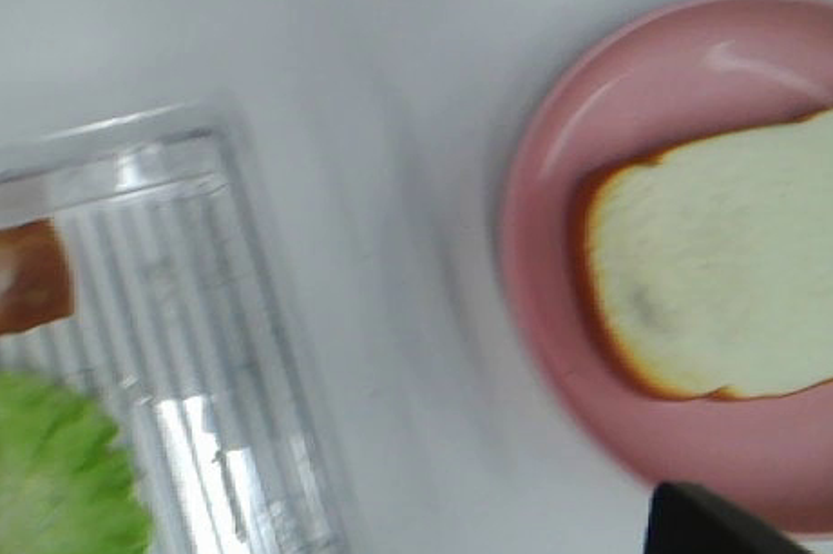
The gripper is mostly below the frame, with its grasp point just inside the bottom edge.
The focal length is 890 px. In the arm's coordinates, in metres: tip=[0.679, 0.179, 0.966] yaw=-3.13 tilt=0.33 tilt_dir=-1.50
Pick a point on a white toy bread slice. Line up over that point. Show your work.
White toy bread slice: at (739, 248)
Where the gripper would land: (310, 378)
Error right in the picture: about 0.156 m
Error up in the picture: about 0.053 m
Picture right, in the arm's axes = (cos(yaw), sin(yaw)) = (cos(-3.13), sin(-3.13)) = (-1.000, -0.012)
Picture up, in the arm's axes = (-sin(yaw), cos(yaw)) = (0.012, -1.000)
Move = error right * picture right + error up * picture up = 0.156 * (-1.000, -0.012) + 0.053 * (0.012, -1.000) = (-0.155, -0.055) m
Goal = tip + move = (0.679, 0.179) + (-0.155, -0.055) = (0.524, 0.124) m
Length of the move = sqrt((-0.155)^2 + (-0.055)^2) = 0.164 m
Lined up before moving (within 0.02 m)? 0.164 >= 0.02, so no
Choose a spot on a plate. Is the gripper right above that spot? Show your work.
Plate: at (743, 58)
Where the gripper would land: (310, 378)
Error right in the picture: about 0.163 m
Error up in the picture: about 0.127 m
Picture right, in the arm's axes = (cos(yaw), sin(yaw)) = (cos(-3.13), sin(-3.13)) = (-1.000, -0.012)
Picture up, in the arm's axes = (-sin(yaw), cos(yaw)) = (0.012, -1.000)
Move = error right * picture right + error up * picture up = 0.163 * (-1.000, -0.012) + 0.127 * (0.012, -1.000) = (-0.161, -0.129) m
Goal = tip + move = (0.679, 0.179) + (-0.161, -0.129) = (0.518, 0.050) m
Length of the move = sqrt((-0.161)^2 + (-0.129)^2) = 0.206 m
Lined up (within 0.02 m)? 0.206 >= 0.02, so no
